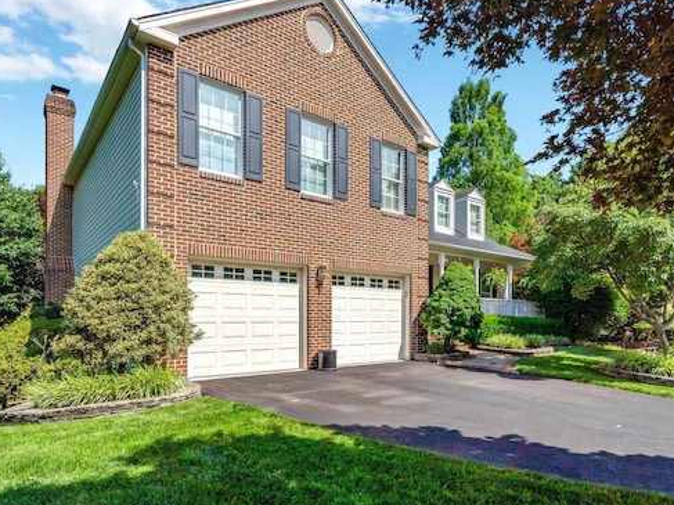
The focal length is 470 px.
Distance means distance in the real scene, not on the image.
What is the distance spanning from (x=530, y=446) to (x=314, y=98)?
27.5ft

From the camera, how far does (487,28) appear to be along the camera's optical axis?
3.78 meters

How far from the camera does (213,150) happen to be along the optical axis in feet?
30.1

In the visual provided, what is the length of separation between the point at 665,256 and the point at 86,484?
34.9ft

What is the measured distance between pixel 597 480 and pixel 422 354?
8.36 meters

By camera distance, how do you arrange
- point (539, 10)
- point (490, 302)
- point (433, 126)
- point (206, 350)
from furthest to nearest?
point (490, 302) > point (433, 126) > point (206, 350) > point (539, 10)

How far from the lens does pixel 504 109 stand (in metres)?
32.0

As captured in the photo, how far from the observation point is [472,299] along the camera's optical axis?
1298 centimetres

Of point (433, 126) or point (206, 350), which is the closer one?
point (206, 350)

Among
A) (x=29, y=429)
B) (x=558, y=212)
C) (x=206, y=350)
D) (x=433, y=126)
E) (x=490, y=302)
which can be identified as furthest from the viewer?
(x=490, y=302)

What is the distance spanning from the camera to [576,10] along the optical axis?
3.40 metres

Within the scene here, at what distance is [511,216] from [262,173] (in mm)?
24617

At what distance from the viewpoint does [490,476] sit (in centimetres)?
408

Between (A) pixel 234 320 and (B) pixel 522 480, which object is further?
(A) pixel 234 320

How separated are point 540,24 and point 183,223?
6.73 m

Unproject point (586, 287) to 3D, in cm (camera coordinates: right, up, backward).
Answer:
(653, -91, -1216)

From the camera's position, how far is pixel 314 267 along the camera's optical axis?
34.4ft

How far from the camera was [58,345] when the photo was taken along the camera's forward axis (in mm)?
6863

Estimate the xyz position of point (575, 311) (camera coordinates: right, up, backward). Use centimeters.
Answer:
(1030, -257, -2006)

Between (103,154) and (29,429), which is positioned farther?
(103,154)

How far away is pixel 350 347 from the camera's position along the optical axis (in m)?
11.4

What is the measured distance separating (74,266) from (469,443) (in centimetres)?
1615

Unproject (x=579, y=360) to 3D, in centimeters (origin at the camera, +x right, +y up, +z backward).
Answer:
(695, -309, -1329)
